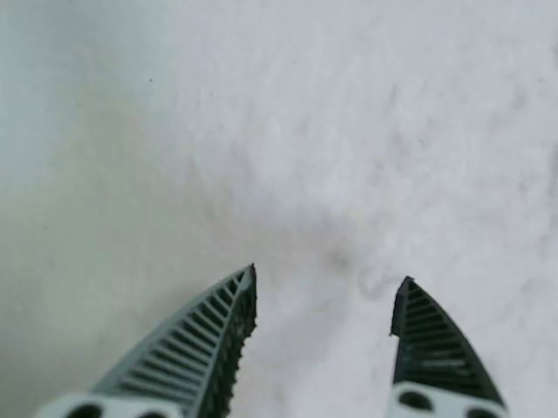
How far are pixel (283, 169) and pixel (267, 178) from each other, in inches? 0.3 in
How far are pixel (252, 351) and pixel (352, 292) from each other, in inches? 1.7 in
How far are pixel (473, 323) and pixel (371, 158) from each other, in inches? 2.6 in
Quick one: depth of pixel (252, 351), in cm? 14.6 cm
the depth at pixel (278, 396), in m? 0.145 m
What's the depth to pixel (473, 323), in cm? 13.7 cm
